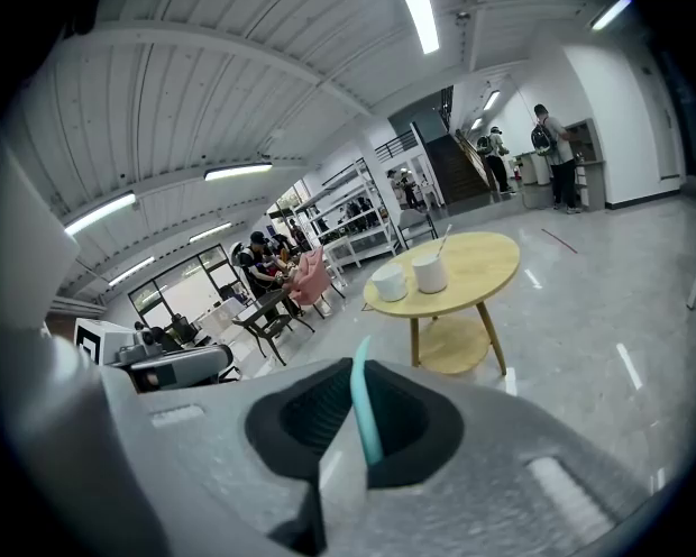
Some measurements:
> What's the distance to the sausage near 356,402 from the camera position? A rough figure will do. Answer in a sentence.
I don't see any sausage in this image.
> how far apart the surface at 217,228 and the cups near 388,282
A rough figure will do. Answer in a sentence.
The actual distance between the surface at 217,228 and the cups near 388,282 is close to 5.4 meters.
